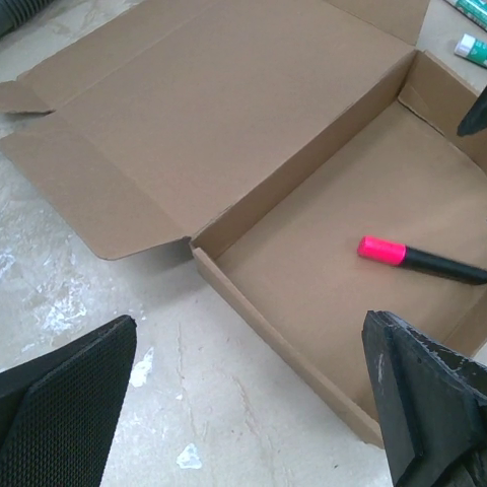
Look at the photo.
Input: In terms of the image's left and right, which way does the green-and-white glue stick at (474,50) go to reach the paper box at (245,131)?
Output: left
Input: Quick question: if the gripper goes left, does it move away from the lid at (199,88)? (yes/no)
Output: no
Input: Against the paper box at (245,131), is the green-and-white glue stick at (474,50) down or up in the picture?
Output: up
